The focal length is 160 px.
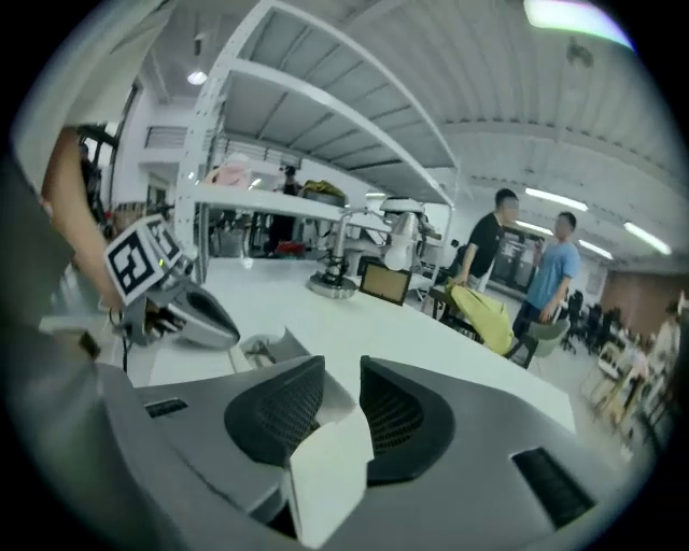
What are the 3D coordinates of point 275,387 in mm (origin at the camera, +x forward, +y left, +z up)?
(63, 32, -52)

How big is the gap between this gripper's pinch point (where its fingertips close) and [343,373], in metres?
0.144

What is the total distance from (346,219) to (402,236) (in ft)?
0.634

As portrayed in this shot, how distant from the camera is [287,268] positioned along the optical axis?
0.945m

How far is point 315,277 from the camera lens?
1.674 ft

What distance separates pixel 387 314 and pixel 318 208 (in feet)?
1.369

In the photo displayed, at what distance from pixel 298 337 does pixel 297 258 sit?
4.415 ft

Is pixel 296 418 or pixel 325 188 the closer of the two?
pixel 296 418

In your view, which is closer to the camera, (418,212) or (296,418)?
(296,418)

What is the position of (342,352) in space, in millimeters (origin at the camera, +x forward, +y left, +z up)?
(260, 3, -131)

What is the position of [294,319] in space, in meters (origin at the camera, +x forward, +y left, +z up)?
(0.325, 0.105, -0.091)

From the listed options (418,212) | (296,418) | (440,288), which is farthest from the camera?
(440,288)

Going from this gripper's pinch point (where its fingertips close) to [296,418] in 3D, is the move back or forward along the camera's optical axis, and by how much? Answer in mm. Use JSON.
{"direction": "back", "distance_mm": 34}

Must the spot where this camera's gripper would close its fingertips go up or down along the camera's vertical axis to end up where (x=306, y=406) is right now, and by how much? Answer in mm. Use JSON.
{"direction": "down", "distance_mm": 26}

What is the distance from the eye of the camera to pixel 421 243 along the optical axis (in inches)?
42.40

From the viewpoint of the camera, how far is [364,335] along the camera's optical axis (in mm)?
318

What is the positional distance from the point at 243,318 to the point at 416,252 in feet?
3.477

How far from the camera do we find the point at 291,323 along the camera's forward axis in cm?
30.9

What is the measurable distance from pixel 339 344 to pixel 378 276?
0.913 ft

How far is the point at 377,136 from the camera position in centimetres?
58.8

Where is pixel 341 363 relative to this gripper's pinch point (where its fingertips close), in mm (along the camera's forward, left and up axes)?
(131, -2, -85)

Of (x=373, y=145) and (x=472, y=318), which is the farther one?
(x=472, y=318)

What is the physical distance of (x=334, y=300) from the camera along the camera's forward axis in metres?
0.439

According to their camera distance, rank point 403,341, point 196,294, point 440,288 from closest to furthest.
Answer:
point 196,294, point 403,341, point 440,288

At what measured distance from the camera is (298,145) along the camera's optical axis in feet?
2.737

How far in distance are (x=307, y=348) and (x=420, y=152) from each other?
1833mm

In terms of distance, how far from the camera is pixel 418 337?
338mm
